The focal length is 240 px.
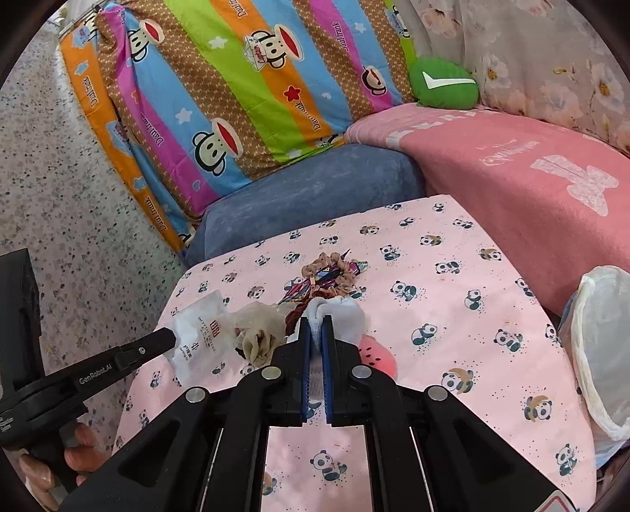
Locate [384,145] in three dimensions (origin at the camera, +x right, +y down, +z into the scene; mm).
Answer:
(242, -427, 781)

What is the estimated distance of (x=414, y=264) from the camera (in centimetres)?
33.4

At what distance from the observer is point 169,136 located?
2.217 ft

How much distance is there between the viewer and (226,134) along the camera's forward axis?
782 mm

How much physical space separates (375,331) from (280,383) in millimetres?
221

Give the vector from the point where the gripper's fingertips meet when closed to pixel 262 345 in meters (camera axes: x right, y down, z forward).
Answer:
(-0.054, 0.042, 0.097)

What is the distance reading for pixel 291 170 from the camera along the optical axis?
0.917 m

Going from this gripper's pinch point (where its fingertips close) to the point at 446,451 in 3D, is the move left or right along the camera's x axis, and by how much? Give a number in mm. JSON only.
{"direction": "right", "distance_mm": 33}

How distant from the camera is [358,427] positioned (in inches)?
7.82

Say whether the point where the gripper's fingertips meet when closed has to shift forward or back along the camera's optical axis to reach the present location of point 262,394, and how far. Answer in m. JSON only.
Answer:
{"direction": "back", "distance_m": 0.060}

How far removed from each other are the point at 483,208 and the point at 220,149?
882mm

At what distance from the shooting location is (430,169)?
611 mm

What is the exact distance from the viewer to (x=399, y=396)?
66mm

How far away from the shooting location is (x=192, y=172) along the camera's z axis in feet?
2.614

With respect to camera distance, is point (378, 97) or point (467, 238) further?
point (378, 97)

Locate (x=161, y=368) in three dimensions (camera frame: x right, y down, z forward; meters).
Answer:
(-0.277, 0.184, 0.344)

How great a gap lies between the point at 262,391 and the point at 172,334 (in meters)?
0.146

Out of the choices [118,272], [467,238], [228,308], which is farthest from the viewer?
[118,272]

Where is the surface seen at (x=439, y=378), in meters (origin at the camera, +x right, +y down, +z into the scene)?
(0.125, 0.115, 0.206)

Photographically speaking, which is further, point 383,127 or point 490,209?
point 383,127

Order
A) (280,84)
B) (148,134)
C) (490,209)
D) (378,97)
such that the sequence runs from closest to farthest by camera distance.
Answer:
(490,209), (148,134), (280,84), (378,97)

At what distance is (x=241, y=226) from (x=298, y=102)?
1.870 feet

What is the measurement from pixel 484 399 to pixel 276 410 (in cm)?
21.8

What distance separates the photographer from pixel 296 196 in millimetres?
686

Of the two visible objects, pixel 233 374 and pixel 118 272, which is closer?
pixel 233 374

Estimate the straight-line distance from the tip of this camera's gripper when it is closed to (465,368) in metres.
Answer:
0.181

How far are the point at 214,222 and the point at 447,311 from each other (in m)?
0.738
